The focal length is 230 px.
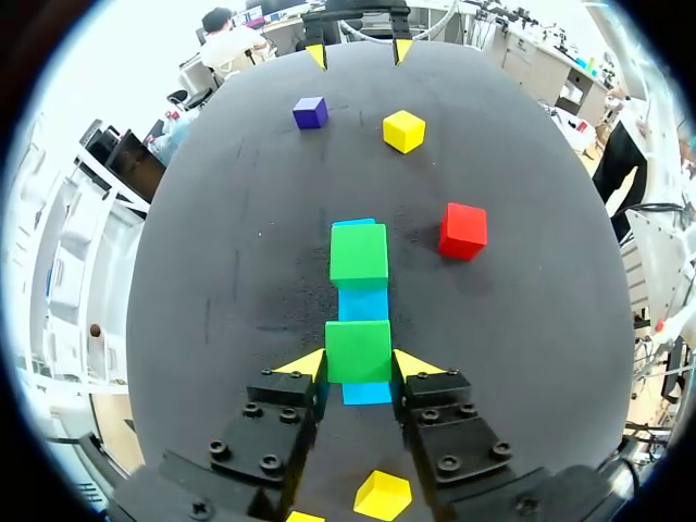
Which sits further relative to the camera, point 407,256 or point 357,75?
point 357,75

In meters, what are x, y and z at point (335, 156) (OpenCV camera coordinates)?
(-0.024, -0.115, 0.219)

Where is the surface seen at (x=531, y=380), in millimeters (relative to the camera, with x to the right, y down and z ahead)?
(142, 94, 131)

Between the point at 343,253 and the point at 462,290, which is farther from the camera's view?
the point at 462,290

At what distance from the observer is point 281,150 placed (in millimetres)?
233

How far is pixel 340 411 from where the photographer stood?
5.65 inches

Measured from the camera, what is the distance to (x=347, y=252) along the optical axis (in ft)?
0.39

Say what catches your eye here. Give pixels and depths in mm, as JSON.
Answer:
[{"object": "green cube", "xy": [358, 351], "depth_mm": 99}]

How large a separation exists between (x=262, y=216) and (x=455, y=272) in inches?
7.07

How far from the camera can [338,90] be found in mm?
269

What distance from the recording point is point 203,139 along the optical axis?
0.28 metres

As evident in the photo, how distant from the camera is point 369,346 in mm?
100

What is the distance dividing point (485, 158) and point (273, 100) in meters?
0.33

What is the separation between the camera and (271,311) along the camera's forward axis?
6.83 inches

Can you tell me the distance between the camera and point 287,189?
21.1 centimetres

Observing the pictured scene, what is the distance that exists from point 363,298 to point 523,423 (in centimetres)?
17.6

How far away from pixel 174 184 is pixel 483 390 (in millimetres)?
451

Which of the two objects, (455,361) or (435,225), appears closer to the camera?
(455,361)
